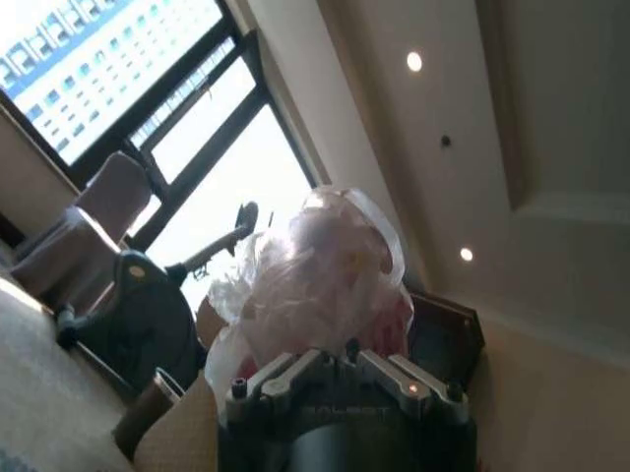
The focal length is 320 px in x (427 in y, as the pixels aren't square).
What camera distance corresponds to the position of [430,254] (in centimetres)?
345.1

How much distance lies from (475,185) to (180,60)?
8.764 ft

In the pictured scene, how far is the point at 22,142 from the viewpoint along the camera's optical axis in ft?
6.979

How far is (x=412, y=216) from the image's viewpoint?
3.270m

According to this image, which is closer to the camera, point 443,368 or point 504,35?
point 504,35

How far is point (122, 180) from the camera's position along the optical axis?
247.5cm

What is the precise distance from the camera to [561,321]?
2818 millimetres

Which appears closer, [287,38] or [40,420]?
[40,420]

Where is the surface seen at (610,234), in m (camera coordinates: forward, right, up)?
(2.143, 1.965, 0.026)

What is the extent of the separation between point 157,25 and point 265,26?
90.4cm

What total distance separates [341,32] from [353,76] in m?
0.267

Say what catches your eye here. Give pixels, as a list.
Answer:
- wad (318, 270)

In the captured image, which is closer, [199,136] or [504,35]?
[504,35]

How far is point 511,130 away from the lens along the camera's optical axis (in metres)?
2.272

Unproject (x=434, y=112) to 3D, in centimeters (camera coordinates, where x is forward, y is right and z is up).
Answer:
(245.8, 88.8, 73.5)

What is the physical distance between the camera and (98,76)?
248.6cm

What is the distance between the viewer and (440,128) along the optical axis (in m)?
2.509

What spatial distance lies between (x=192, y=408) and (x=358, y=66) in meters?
2.285
